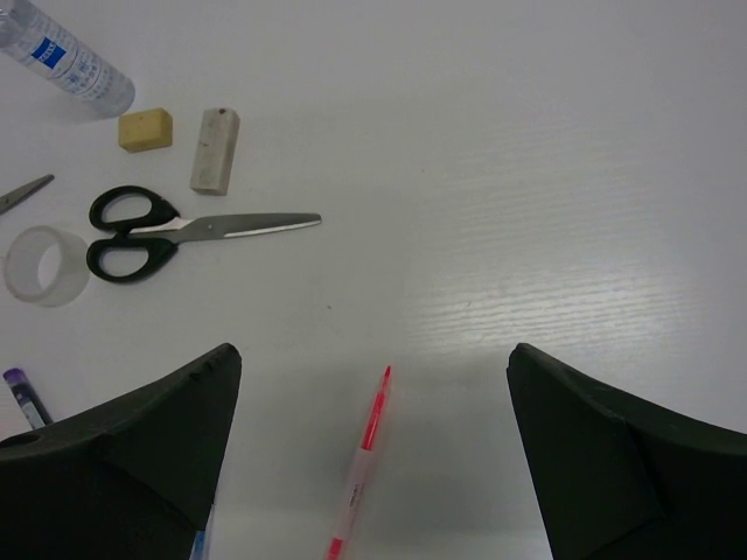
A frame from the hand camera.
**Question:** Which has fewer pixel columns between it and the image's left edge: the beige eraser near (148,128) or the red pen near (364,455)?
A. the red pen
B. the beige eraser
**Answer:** B

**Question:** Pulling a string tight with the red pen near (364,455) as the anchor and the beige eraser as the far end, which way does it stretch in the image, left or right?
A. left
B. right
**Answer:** A

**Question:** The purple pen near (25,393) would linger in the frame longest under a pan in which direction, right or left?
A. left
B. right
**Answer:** A

